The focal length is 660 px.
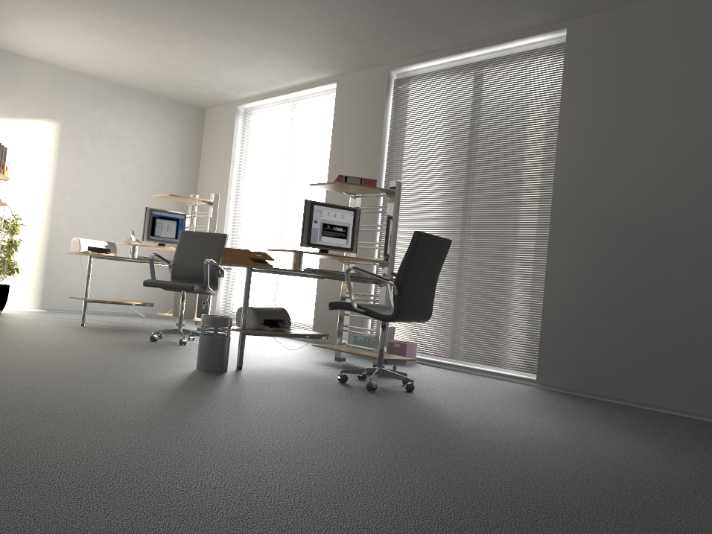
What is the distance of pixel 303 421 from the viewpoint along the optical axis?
10.2 feet

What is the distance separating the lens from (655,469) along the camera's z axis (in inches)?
111

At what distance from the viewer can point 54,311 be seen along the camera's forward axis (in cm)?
808

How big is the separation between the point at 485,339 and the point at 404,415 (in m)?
2.46

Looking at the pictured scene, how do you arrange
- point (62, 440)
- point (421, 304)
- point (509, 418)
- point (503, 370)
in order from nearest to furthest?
1. point (62, 440)
2. point (509, 418)
3. point (421, 304)
4. point (503, 370)

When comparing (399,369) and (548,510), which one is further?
(399,369)

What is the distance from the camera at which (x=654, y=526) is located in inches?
81.1

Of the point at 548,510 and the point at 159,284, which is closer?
the point at 548,510

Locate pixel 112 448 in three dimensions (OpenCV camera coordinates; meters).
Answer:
(-0.86, 0.64, 2.33)

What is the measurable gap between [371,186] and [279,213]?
2963 mm

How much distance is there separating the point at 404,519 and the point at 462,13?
4.60 meters

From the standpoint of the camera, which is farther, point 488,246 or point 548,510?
point 488,246

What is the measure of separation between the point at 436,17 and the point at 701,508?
14.6 ft

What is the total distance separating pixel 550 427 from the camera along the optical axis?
11.7ft

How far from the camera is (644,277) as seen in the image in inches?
188

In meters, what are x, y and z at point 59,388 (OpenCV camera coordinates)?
(-1.49, 0.61, 3.32)

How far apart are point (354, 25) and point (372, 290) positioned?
2.58 meters

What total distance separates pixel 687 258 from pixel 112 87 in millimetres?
7056

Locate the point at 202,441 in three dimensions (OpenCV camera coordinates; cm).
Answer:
(-59, 67, 255)

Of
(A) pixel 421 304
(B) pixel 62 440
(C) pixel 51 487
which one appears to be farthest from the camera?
(A) pixel 421 304

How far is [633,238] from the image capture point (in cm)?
486

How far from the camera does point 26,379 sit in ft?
11.4

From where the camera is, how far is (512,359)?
557 centimetres
